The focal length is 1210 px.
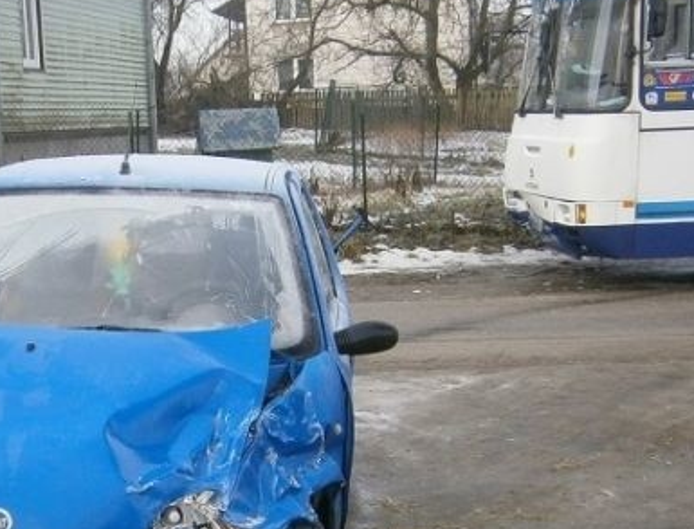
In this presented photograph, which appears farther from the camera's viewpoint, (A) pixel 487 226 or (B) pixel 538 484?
(A) pixel 487 226

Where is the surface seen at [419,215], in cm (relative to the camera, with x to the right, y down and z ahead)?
(101, -67, 1727)

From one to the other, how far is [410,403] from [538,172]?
5.44m

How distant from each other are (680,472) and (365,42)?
1535 inches

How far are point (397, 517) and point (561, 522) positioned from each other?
762 mm

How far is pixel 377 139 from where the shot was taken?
2749cm

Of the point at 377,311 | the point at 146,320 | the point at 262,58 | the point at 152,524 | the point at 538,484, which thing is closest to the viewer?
the point at 152,524

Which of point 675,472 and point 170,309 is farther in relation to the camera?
point 675,472

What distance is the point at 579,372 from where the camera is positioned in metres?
8.74

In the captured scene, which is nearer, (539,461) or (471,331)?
(539,461)

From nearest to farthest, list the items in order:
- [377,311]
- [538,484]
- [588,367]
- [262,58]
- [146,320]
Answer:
[146,320] < [538,484] < [588,367] < [377,311] < [262,58]

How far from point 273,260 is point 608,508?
90.5 inches

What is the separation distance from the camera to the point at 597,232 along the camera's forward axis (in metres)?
11.8

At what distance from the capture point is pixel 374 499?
19.4ft

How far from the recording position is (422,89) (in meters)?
31.5

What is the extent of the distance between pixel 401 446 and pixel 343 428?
2.58m

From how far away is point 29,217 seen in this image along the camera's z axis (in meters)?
4.67

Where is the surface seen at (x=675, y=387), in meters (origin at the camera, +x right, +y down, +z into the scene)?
(2.22, 0.83, 8.25)

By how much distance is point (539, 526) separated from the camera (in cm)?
555

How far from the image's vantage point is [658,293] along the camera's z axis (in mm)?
12478

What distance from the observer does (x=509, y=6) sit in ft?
66.7

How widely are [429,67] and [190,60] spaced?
15.0 metres

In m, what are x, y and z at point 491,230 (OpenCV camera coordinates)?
(1.90, -0.44, 16.19)
